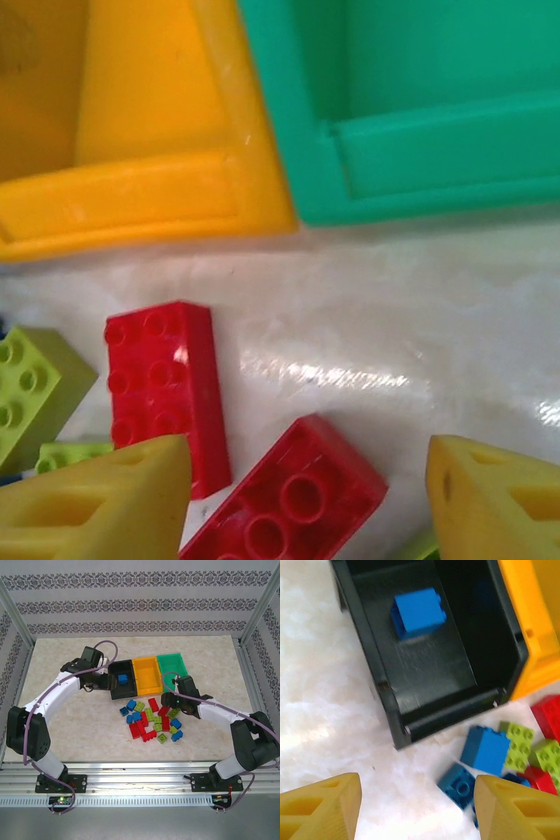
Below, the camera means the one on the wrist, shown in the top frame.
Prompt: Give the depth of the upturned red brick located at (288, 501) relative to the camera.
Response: 128 millimetres

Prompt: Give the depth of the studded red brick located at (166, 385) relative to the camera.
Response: 151 millimetres

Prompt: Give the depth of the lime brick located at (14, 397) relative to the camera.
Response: 173 millimetres

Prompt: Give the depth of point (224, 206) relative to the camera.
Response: 136 millimetres

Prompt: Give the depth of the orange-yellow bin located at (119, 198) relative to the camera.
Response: 144 millimetres

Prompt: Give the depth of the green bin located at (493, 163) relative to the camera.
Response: 110 millimetres

